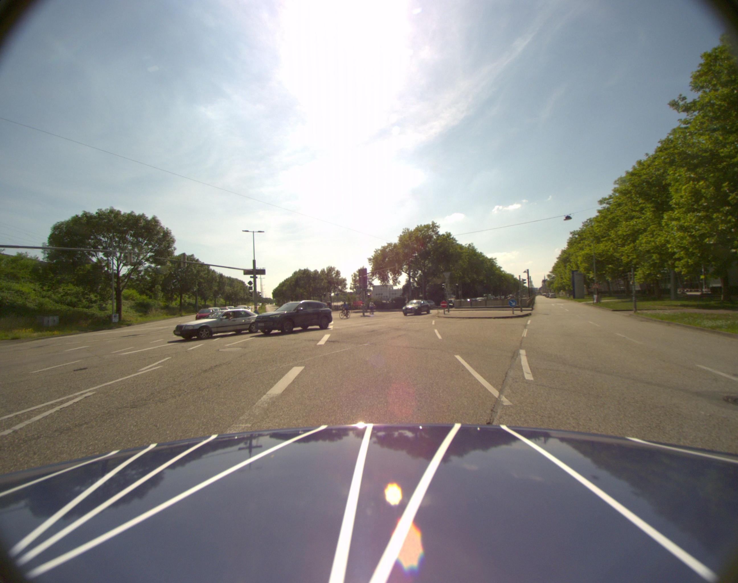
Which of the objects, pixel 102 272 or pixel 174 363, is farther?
pixel 102 272

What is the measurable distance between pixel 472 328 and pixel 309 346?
9.02 metres

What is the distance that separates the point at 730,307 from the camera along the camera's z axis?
67.6 feet

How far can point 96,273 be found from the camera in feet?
91.6

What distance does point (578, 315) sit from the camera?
2154cm

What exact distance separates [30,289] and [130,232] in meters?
10.9

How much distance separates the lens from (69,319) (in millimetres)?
25522

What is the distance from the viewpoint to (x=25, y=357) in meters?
10.7

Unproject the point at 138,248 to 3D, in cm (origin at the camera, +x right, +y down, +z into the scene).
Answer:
(-2707, -538, 3027)

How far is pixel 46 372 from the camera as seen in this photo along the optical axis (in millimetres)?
7196

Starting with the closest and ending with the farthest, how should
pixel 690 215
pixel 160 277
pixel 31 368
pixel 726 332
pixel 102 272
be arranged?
pixel 31 368
pixel 726 332
pixel 690 215
pixel 102 272
pixel 160 277

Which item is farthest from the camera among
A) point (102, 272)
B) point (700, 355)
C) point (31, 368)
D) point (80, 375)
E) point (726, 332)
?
point (102, 272)

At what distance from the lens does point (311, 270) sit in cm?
5234

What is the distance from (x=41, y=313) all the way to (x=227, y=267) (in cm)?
1865

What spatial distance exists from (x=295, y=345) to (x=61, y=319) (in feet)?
103

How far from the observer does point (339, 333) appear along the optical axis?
12857 mm

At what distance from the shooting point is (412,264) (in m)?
55.0

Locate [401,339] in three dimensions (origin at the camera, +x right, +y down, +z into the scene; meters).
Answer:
(1.23, 1.80, 10.36)

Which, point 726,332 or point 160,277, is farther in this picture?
point 160,277

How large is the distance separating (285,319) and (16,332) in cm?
2066

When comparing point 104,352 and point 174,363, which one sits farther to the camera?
point 104,352

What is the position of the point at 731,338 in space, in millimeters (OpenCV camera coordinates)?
(12785, 1542, 9184)

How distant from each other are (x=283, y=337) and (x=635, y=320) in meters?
22.3
